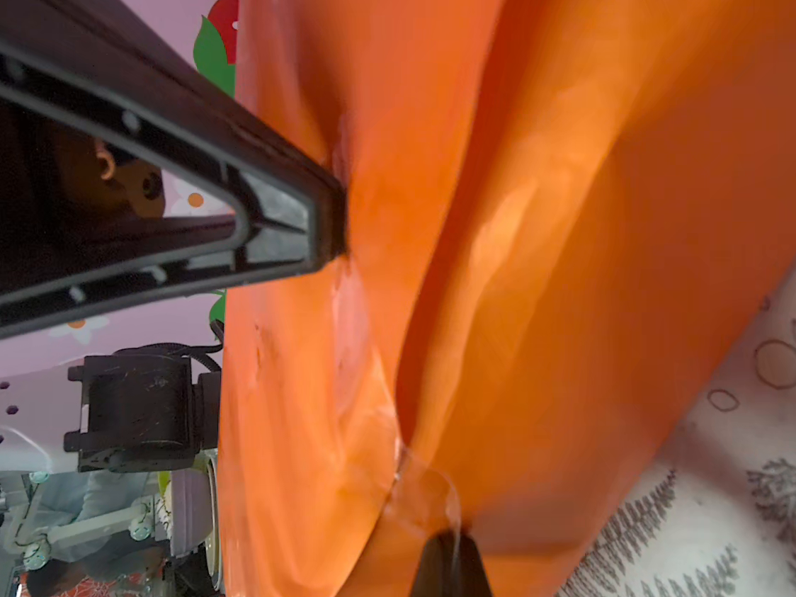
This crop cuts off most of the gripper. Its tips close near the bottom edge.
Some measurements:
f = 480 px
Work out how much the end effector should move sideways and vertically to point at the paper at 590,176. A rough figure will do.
right 2 cm, then up 8 cm

